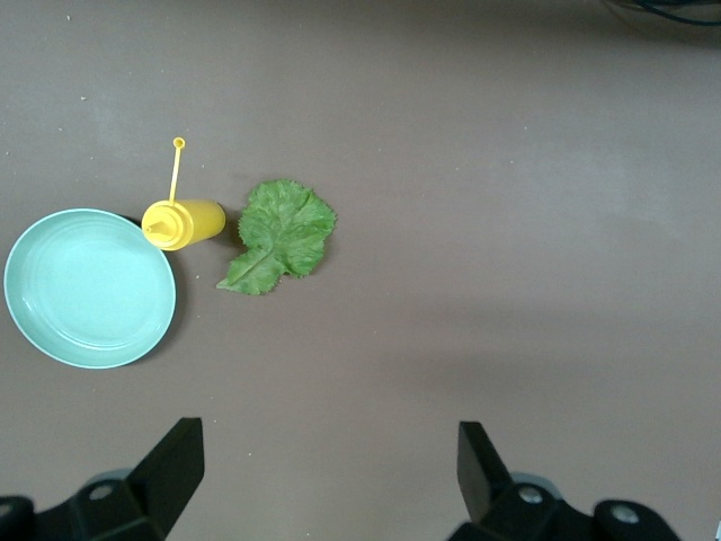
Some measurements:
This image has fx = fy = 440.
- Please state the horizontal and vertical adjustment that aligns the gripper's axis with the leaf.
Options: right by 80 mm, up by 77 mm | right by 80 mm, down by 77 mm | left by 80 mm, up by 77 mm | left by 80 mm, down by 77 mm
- left by 80 mm, up by 77 mm
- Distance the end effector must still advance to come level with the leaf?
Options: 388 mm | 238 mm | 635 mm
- 388 mm
